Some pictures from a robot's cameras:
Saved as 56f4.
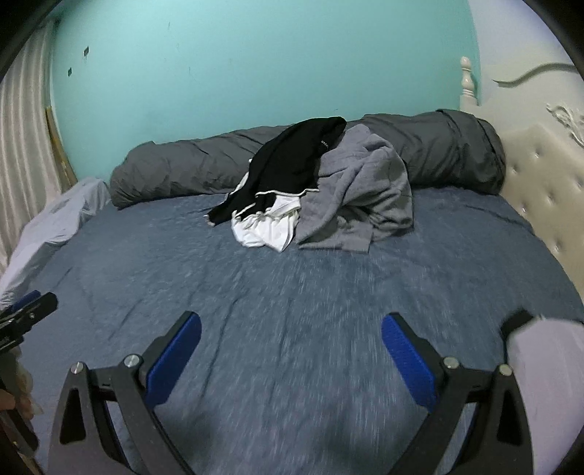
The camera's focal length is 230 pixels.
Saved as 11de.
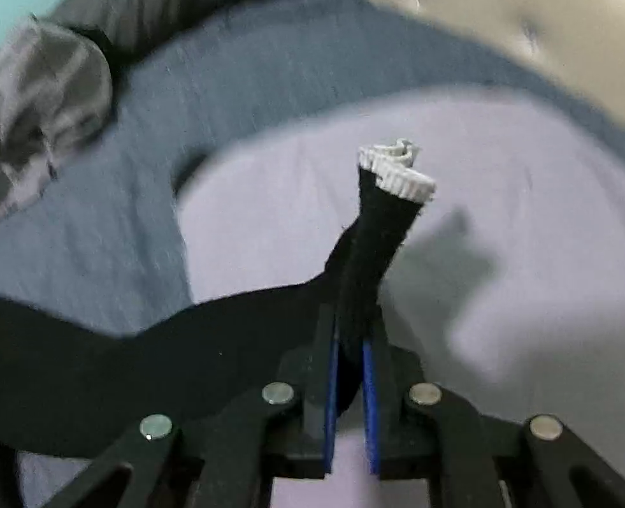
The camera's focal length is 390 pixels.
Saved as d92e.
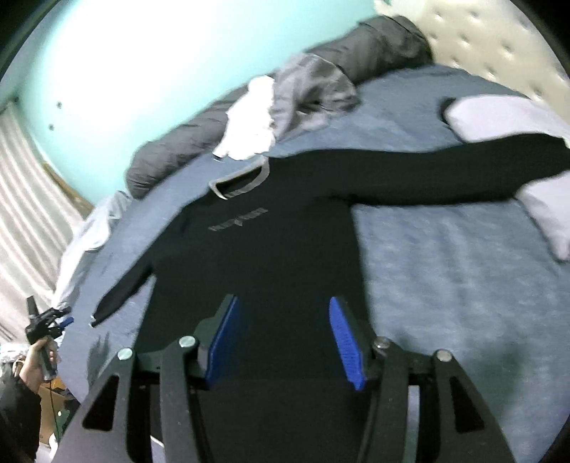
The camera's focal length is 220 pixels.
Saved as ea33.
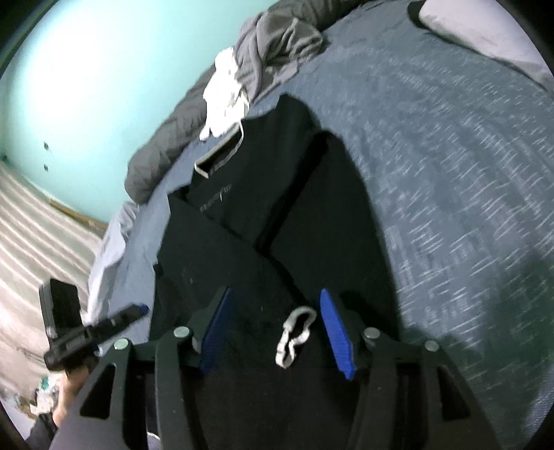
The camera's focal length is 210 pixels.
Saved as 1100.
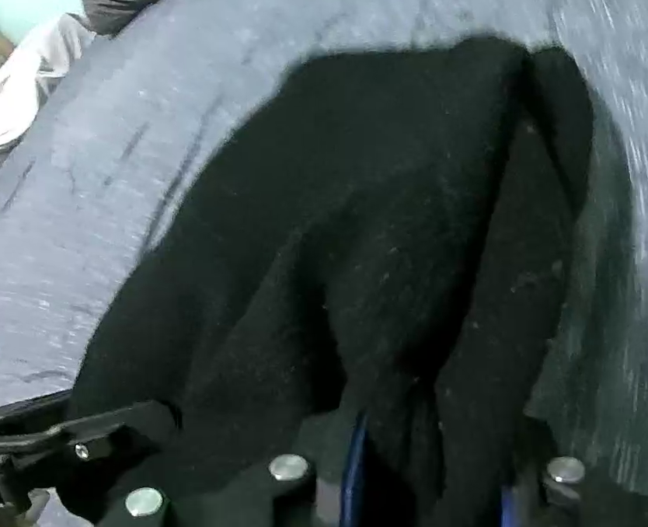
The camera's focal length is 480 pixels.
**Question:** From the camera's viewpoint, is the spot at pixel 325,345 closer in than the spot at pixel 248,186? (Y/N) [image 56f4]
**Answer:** Y

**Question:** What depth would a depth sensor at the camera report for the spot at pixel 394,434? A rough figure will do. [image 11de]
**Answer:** That's 7 cm.

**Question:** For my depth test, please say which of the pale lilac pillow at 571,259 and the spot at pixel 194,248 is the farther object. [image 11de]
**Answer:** The spot at pixel 194,248 is the farther one.

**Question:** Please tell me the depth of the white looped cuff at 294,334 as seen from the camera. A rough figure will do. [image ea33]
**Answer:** Roughly 15 cm from the viewpoint.

